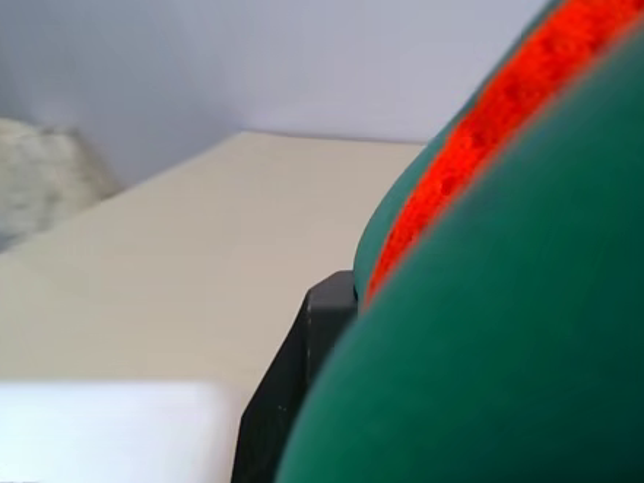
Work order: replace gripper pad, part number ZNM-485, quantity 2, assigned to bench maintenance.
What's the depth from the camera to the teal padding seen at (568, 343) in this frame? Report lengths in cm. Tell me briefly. I'd say 6.7 centimetres.
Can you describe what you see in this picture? A large, rounded green object with a bright red-orange strip fills the right side in front of a dark angular part, with a blurry beige surface, a pale wall and a white object at the lower left.
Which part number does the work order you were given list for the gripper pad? ZNM-485
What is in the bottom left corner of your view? It is a blurry, plain white object with a straight top edge.
